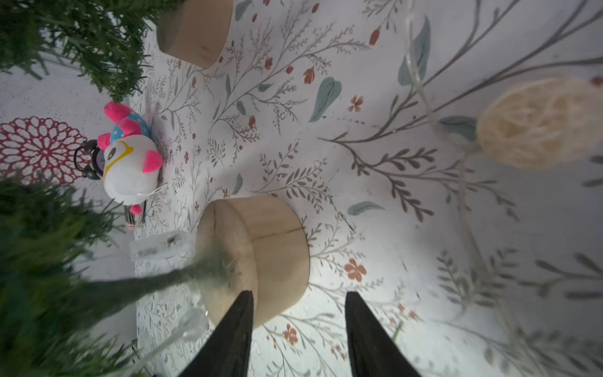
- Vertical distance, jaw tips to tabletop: 0.059 meters
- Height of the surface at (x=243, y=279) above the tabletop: 0.051 meters
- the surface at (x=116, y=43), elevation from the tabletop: 0.091 meters
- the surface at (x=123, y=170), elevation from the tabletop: 0.062 meters
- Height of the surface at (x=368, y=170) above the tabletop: 0.000 meters
